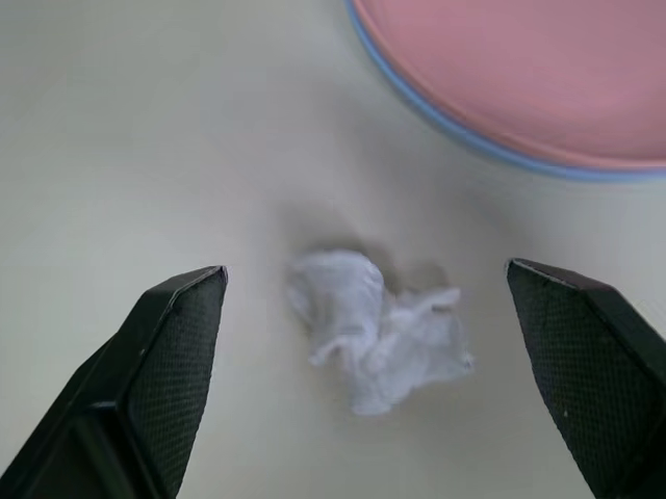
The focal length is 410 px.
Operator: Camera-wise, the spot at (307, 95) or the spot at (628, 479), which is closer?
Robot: The spot at (628, 479).
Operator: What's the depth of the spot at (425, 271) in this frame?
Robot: 6.6 inches.
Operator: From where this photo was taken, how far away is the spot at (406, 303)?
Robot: 6.1 inches.
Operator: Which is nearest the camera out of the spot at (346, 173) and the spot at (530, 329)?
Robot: The spot at (530, 329).
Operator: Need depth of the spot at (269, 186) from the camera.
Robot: 7.1 inches.
